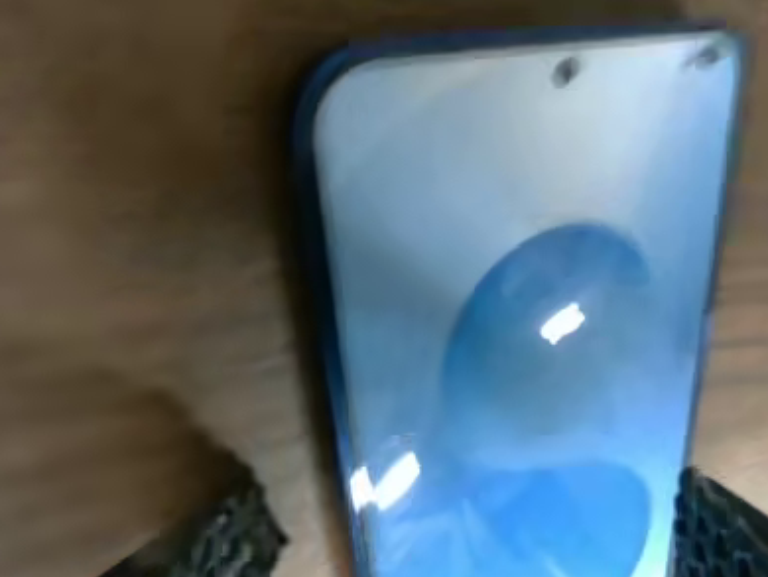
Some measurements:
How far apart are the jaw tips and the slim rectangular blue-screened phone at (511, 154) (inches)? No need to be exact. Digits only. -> 2
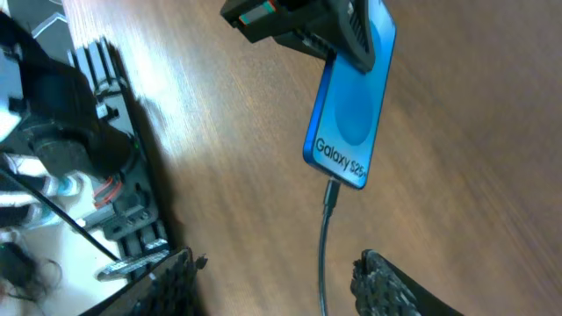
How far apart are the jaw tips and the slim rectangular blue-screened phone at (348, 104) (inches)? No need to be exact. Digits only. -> 5
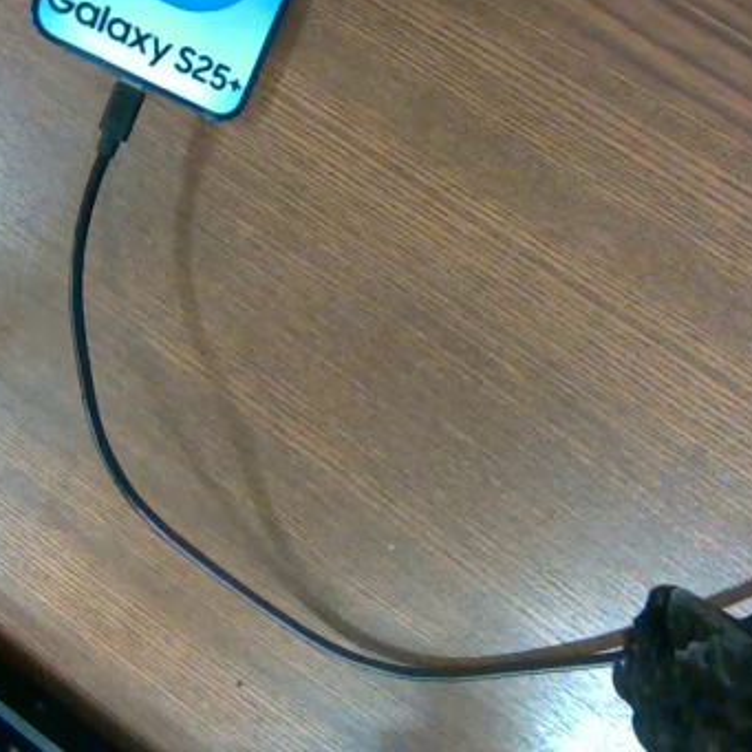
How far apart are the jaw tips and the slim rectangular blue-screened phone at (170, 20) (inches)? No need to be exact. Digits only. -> 8
